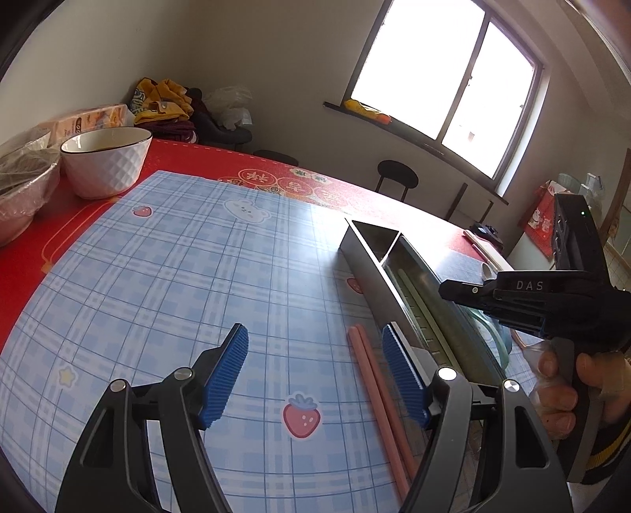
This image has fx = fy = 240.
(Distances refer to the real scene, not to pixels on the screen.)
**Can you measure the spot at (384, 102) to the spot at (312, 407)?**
Around 151.3 cm.

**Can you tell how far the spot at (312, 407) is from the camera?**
Around 14.0 cm.

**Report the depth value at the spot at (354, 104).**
Around 105.2 cm.

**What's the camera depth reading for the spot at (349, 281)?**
Around 26.4 cm.

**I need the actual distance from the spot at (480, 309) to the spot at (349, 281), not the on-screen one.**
Around 14.1 cm.

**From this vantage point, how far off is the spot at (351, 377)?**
Around 16.8 cm.

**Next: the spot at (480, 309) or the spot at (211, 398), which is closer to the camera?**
The spot at (211, 398).

